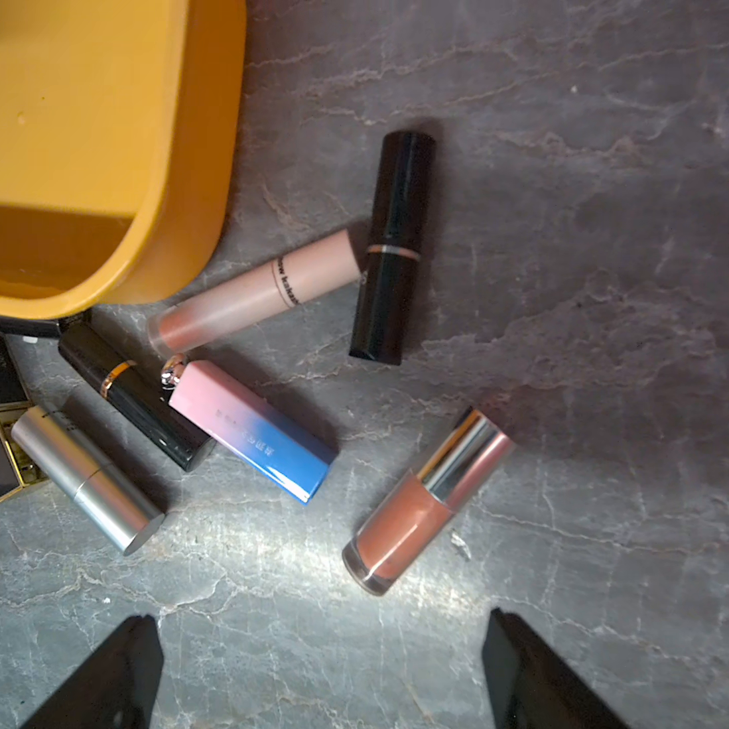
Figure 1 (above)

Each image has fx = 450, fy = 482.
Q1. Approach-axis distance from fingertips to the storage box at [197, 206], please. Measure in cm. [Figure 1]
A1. 10.7 centimetres

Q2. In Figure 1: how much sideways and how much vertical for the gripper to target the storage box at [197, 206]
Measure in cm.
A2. left by 4.4 centimetres, then up by 7.1 centimetres

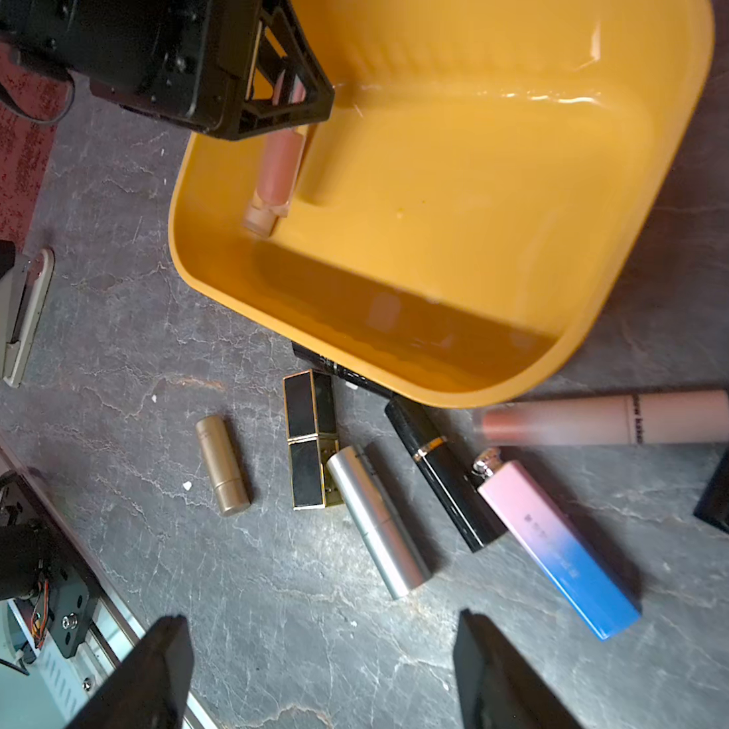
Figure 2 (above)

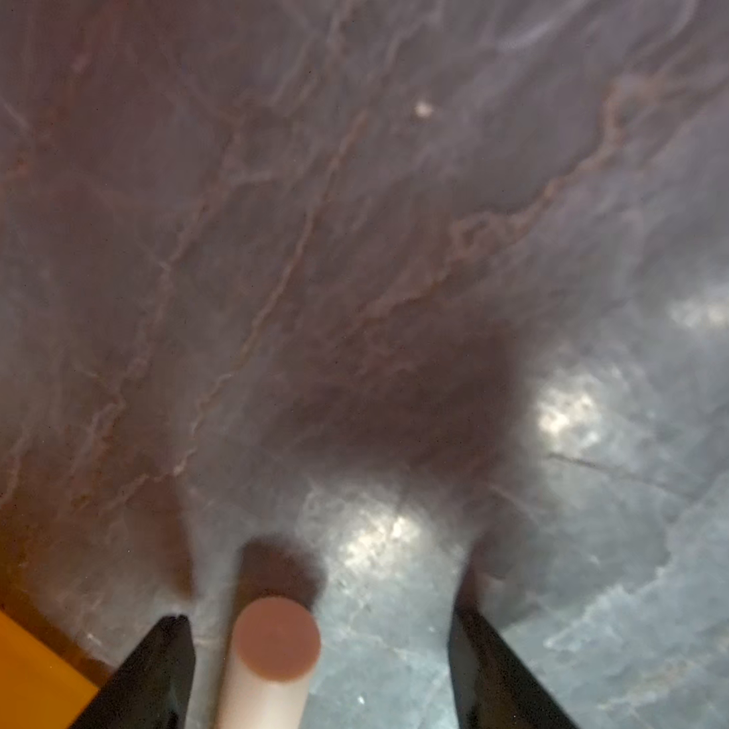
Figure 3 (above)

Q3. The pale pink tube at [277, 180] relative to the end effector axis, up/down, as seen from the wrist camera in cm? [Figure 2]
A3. up by 7.2 centimetres

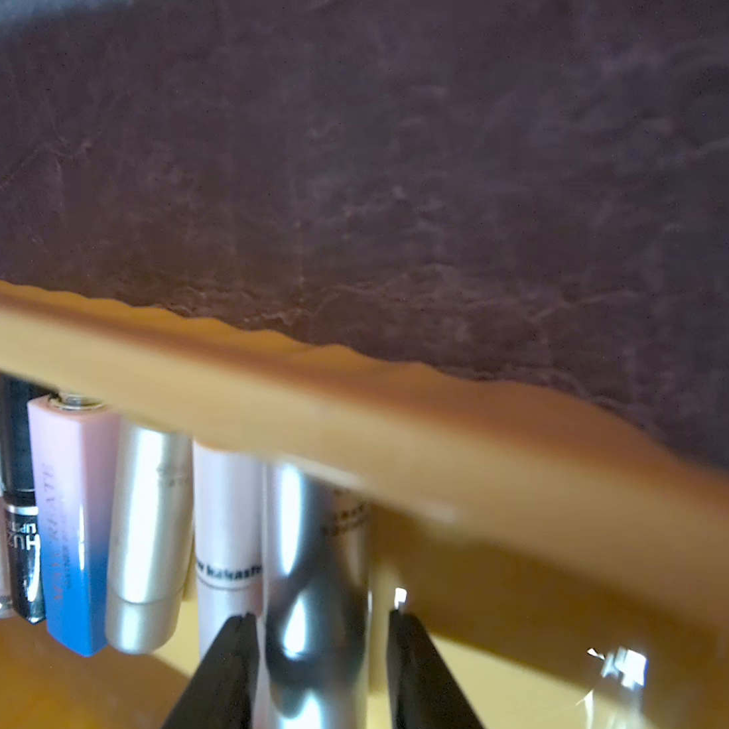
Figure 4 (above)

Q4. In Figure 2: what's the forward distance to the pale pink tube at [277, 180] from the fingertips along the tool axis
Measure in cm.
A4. 23.5 centimetres

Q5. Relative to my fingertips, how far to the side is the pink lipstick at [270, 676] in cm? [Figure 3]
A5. left by 0.9 centimetres

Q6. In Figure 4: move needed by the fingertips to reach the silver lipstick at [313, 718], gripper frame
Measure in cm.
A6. left by 0.1 centimetres, then down by 0.8 centimetres, then back by 0.9 centimetres

